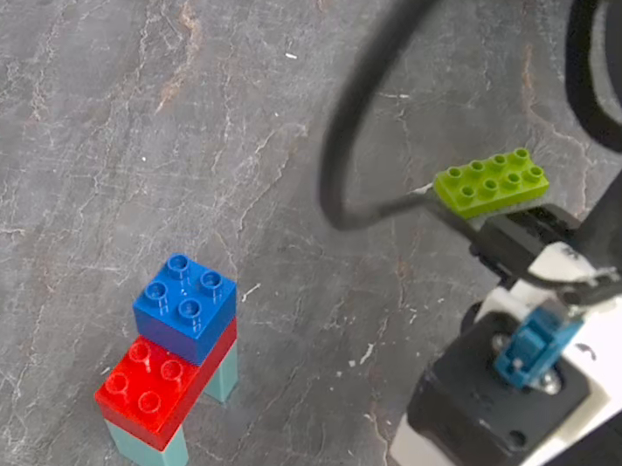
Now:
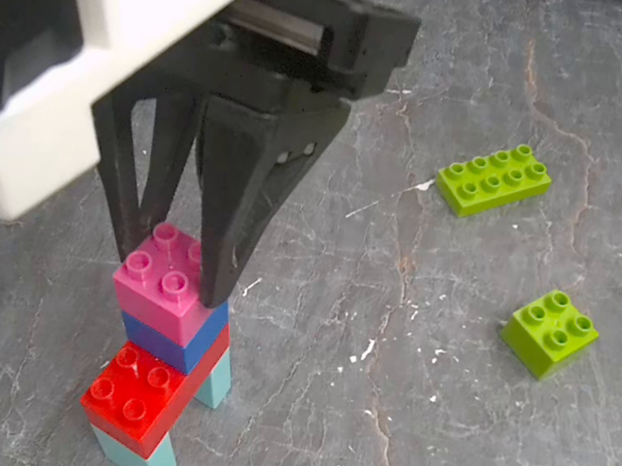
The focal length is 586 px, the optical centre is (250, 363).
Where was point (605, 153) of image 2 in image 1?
[603, 155]
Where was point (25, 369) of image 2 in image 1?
[26, 376]
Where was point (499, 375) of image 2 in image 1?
hidden
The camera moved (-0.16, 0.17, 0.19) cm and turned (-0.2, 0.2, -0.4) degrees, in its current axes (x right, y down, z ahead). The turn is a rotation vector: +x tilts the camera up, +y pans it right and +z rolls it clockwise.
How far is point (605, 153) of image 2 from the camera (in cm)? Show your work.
In image 1: (603, 155)
Lens distortion: small, but non-square pixels can throw off triangulation
Depth ≈ 39.0 cm
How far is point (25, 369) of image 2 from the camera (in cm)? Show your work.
In image 1: (26, 376)
Lens distortion: small
Without the rotation = (26, 376) rotated by (0.2, -0.2, 0.4) degrees = (24, 372)
Parallax in y = 372 - 369 = 3 px, too small to triangulate
Depth ≈ 30.7 cm
